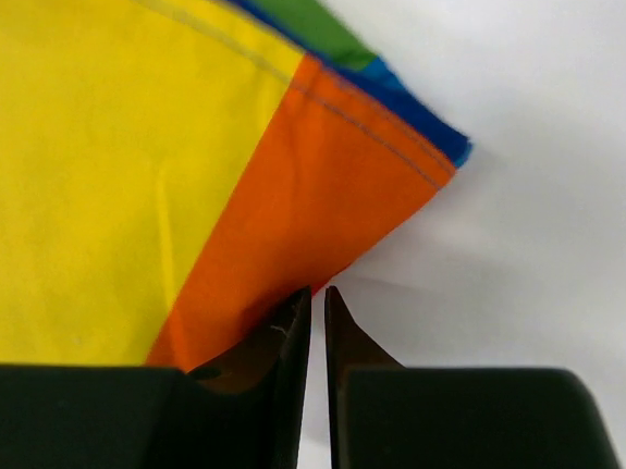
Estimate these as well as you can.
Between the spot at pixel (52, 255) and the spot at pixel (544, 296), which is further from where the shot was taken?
The spot at pixel (52, 255).
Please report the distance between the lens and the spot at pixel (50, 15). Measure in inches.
6.4in.
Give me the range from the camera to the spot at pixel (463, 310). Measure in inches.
6.3in.
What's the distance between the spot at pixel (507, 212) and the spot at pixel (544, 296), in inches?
1.4in.
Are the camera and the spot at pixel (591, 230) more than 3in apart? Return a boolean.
True
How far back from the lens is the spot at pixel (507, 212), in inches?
6.0in.
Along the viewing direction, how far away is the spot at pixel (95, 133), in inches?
6.6in.
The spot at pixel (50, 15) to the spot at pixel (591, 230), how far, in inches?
8.4in.
